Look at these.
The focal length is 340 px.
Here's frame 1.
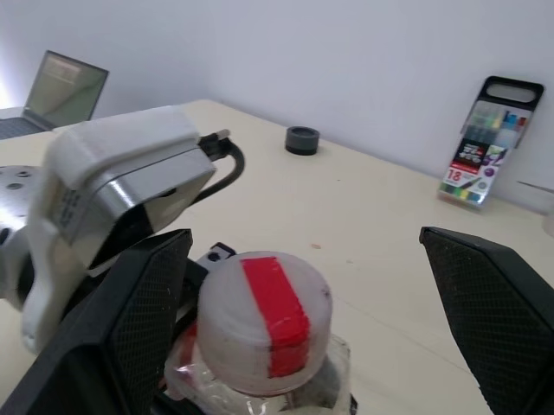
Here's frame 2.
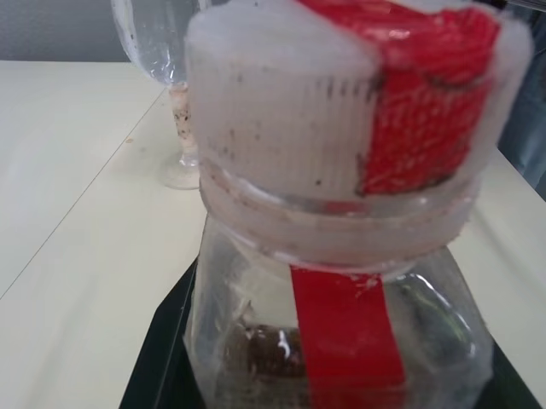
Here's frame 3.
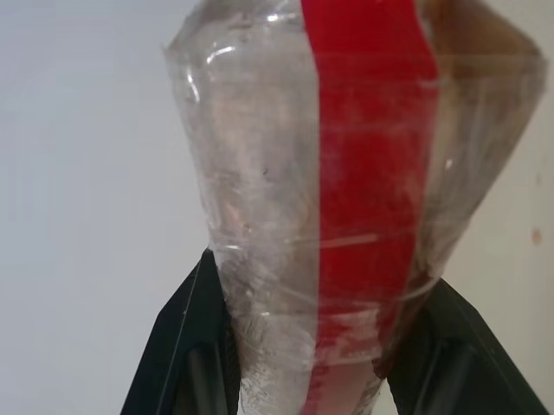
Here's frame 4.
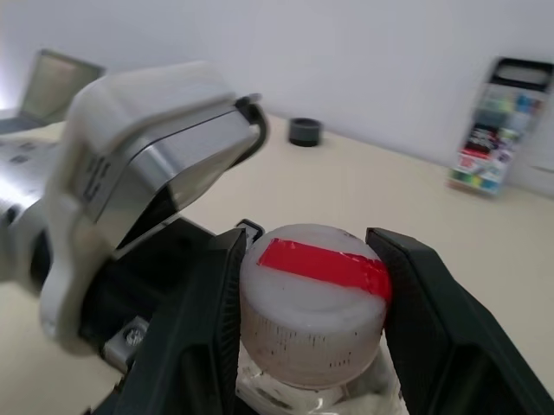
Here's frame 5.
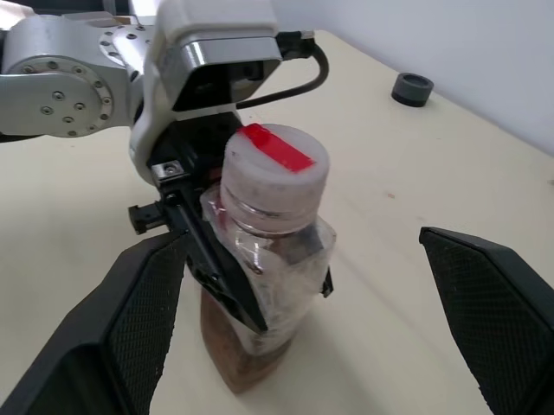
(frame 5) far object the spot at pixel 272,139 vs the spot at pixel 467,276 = spot at pixel 272,139
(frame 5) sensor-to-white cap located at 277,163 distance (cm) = 11.4
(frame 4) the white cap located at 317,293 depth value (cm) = 7.8
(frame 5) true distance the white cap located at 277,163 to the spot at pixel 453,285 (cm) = 6.3
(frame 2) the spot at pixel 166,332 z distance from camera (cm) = 6.5
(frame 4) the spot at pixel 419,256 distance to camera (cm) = 7.7
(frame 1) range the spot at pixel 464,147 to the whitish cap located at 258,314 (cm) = 52.8
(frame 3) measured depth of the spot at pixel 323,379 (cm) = 6.9
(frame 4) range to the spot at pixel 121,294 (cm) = 11.9
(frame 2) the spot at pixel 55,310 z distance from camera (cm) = 20.8
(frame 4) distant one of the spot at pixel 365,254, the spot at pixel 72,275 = spot at pixel 72,275
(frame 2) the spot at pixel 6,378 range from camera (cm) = 17.6
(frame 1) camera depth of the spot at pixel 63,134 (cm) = 9.2
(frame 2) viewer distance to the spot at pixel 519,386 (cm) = 6.5
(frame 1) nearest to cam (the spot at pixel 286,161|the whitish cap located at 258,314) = whitish cap located at 258,314
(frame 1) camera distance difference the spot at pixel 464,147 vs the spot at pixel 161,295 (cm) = 43.0
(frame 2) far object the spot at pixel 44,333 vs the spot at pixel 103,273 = spot at pixel 103,273
